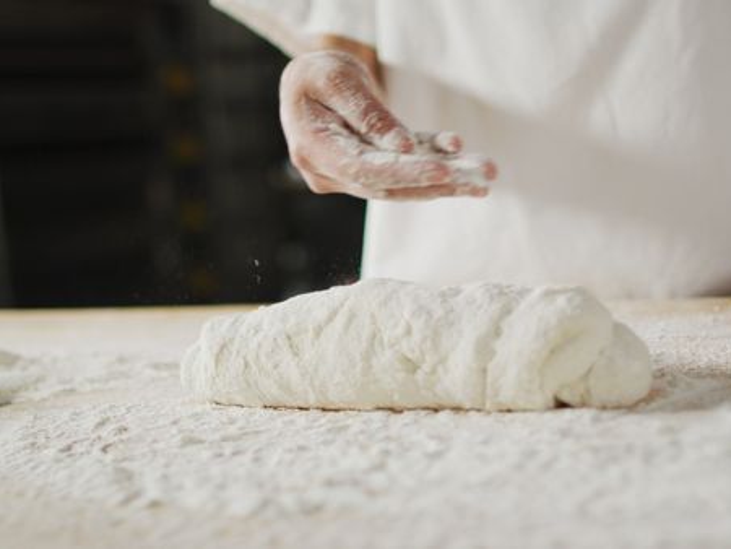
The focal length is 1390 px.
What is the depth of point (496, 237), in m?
1.323
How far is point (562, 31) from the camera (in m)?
1.262
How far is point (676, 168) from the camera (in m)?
1.273
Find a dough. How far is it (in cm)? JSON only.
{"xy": [421, 351], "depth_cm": 95.5}
